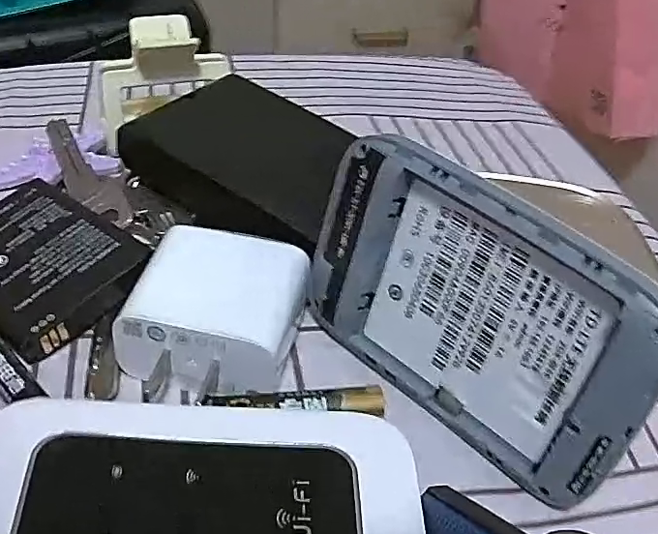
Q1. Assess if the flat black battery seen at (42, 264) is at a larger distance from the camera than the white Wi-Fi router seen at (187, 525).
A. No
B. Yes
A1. B

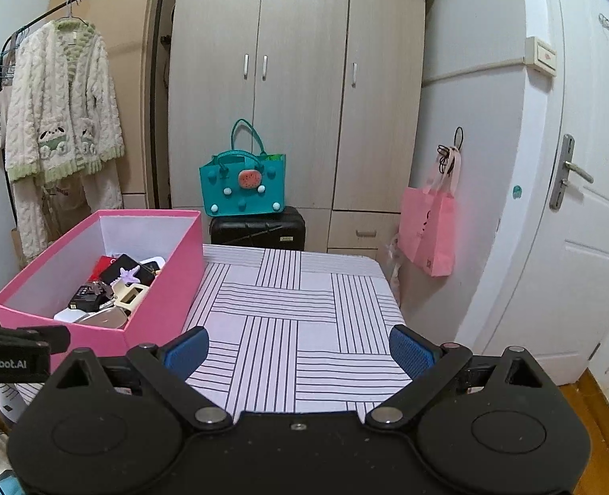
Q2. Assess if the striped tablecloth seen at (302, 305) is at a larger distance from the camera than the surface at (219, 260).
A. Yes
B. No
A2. B

